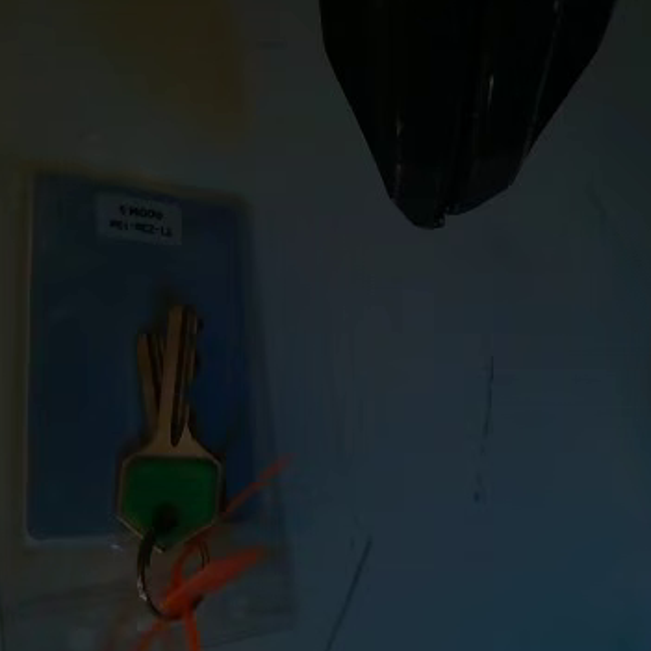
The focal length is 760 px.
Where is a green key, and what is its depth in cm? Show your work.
Position in the image: (171, 481)
Edge pixels: (168, 318), (168, 548)
Span in pixels = 548 - 318 = 230 px
Real span ≈ 5.1 cm
Distance from the camera = focal length * real span / span in pixels = 760 * 5.1 / 230 = 16.9 cm
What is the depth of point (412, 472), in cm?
19.3
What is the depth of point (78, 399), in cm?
16.3
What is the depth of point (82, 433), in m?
0.161
